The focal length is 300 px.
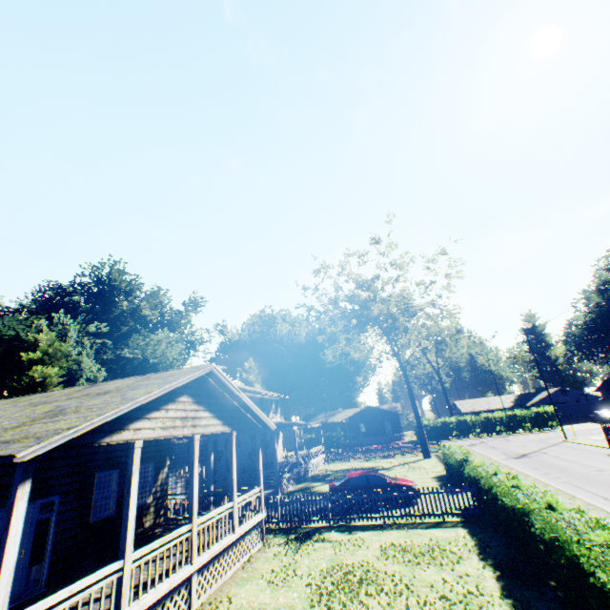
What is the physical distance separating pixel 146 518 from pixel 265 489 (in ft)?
42.1

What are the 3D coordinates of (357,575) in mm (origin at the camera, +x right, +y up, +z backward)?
(1615, -8250, -9312)

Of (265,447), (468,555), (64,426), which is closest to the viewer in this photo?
(64,426)

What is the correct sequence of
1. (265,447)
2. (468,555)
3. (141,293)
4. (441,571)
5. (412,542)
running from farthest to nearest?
(141,293), (265,447), (412,542), (468,555), (441,571)

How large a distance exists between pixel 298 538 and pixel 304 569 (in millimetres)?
3118

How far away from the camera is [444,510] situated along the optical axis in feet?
43.4

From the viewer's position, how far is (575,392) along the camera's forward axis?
52.8m

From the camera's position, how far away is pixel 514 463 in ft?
76.1

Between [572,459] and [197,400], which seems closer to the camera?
[197,400]

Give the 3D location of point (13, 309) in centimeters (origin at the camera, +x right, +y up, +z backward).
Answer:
(-4019, -59, -4209)

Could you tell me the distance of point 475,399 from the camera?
64.5 meters

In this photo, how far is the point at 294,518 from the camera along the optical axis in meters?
14.7

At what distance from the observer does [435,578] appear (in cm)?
866

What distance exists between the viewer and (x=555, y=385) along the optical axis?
223 feet

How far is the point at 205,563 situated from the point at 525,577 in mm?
9042

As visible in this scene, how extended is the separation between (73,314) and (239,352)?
44.5m

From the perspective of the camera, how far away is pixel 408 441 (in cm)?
5075

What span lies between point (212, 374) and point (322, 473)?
2303 centimetres

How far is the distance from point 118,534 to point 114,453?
9.88 feet

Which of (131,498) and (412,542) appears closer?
(131,498)

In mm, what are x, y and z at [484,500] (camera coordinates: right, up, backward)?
(7667, -8358, -13016)

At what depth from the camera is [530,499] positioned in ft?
29.7

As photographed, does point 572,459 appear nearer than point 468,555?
No
